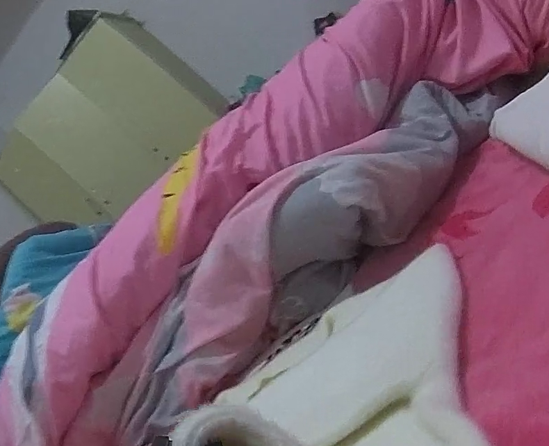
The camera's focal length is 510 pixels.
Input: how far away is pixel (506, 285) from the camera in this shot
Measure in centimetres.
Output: 35.6 centimetres
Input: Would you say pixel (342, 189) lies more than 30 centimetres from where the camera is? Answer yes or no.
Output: yes
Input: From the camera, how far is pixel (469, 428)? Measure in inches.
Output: 8.8 inches
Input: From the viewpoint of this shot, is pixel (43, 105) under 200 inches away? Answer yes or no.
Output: yes
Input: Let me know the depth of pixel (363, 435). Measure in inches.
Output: 12.2 inches
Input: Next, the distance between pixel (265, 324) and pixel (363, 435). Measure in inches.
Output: 13.6 inches
